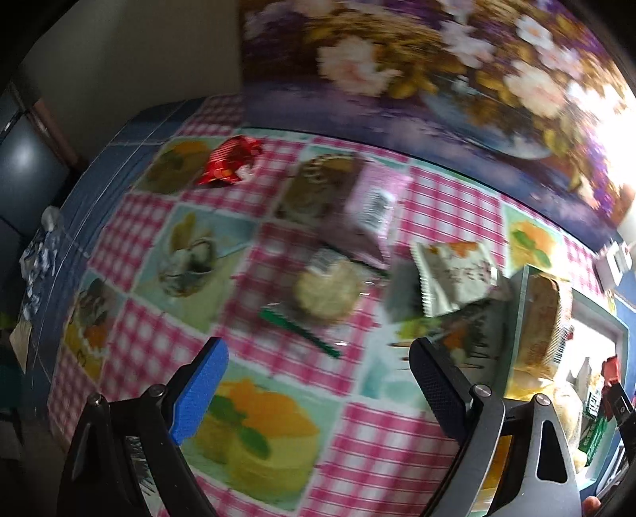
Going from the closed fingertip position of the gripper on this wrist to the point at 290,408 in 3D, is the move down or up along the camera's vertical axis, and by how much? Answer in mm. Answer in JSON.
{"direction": "down", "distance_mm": 68}

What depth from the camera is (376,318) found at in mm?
187

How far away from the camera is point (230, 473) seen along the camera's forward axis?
0.143 m

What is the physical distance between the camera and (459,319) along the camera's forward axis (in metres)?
0.180

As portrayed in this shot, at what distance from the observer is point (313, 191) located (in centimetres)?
23.8

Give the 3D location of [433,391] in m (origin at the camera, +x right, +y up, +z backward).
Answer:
(0.046, -0.046, -0.080)

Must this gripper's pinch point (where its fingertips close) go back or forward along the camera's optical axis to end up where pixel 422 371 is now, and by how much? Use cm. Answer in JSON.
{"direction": "back", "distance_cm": 3.9}

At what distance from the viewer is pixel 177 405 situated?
0.061 m

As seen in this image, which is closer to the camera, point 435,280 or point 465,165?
point 435,280

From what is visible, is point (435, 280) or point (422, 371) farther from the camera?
point (435, 280)

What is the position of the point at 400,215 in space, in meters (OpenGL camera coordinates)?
(0.080, 0.056, -0.220)

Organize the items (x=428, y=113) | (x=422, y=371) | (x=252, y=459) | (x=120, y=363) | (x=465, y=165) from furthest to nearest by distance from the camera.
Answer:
(x=465, y=165)
(x=428, y=113)
(x=120, y=363)
(x=252, y=459)
(x=422, y=371)

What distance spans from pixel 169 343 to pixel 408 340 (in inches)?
8.23

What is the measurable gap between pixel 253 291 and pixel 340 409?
11.8 centimetres

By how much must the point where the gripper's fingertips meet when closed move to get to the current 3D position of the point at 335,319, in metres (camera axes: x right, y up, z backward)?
(0.013, 0.002, -0.039)

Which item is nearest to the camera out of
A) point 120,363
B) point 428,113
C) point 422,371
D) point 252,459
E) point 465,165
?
point 422,371

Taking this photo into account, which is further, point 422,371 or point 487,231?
point 487,231

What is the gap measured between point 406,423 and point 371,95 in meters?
0.316

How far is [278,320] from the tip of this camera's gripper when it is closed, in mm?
54

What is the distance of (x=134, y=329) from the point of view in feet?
0.637

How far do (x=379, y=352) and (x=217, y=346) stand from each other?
12.5 cm

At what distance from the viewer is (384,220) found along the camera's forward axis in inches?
7.27

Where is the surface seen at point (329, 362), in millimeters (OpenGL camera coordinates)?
(9, -68, -177)

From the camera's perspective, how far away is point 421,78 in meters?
0.173

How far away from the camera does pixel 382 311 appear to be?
0.618 ft

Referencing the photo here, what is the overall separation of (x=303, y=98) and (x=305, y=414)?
0.327 meters

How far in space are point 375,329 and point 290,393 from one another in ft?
0.270
